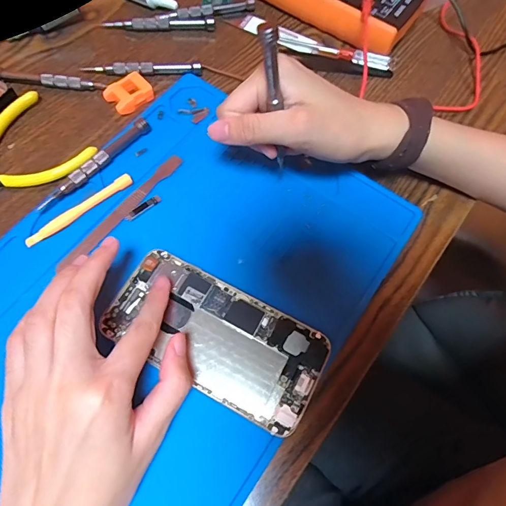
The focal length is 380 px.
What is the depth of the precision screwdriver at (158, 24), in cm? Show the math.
Edges: (102, 24), (215, 24)
Real size parallel to the image plane ≈ 10.4 cm
Size in the image = 215 - 102 = 113 px
Distance = focal length * real size / size in the image = 380 * 10.4 / 113 = 35.0 cm
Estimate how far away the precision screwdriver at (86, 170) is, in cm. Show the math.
Edges: (37, 211), (147, 122)
Real size parallel to the image plane ≈ 10.6 cm
Size in the image = sqrt((147 - 37)^2 + (211 - 122)^2) = 141 px
Distance = focal length * real size / size in the image = 380 * 10.6 / 141 = 28.6 cm
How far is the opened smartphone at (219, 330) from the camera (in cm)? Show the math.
Edges: (124, 284), (312, 392)
Real size parallel to the image plane ≈ 13.7 cm
Size in the image = sqrt((312 - 124)^2 + (392 - 284)^2) = 217 px
Distance = focal length * real size / size in the image = 380 * 13.7 / 217 = 24.0 cm
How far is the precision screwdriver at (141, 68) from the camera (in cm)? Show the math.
Edges: (80, 68), (202, 68)
Real size parallel to the image plane ≈ 10.5 cm
Size in the image = 202 - 80 = 122 px
Distance = focal length * real size / size in the image = 380 * 10.5 / 122 = 32.7 cm
